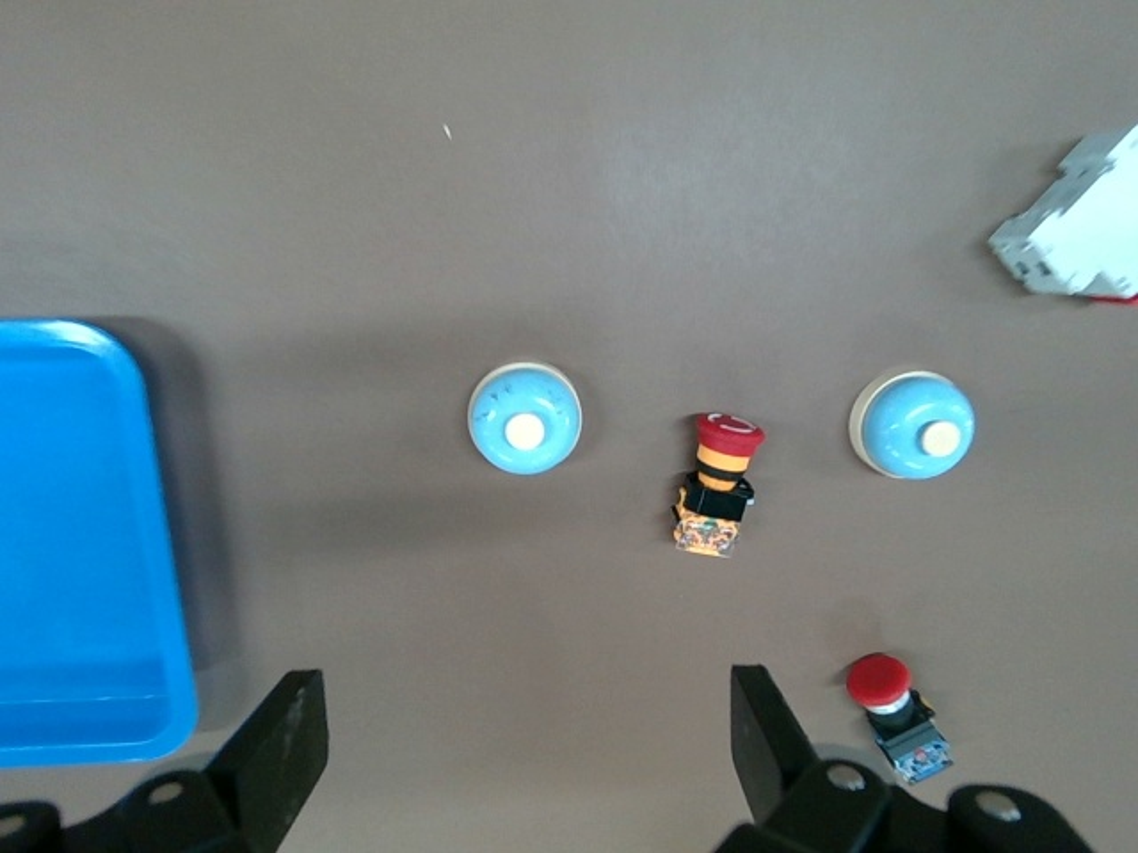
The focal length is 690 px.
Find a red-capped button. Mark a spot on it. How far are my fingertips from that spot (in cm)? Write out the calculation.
Where the fingertips would meet: pixel (527, 679), depth ~ 16.4 cm
Red-capped button: pixel (879, 679), depth ~ 42.3 cm
Forward = object depth - fingertip depth = 42.3 - 16.4 = 25.9 cm
Right of the fingertips ~ 20.1 cm
Down from the fingertips ~ 9.5 cm
Distance = sqrt(forward**2 + right**2 + down**2) = sqrt(25.9**2 + 20.1**2 + 9.5**2) = 34.1 cm
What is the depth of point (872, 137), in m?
0.367
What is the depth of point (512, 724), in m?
0.446
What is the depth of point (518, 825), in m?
0.465
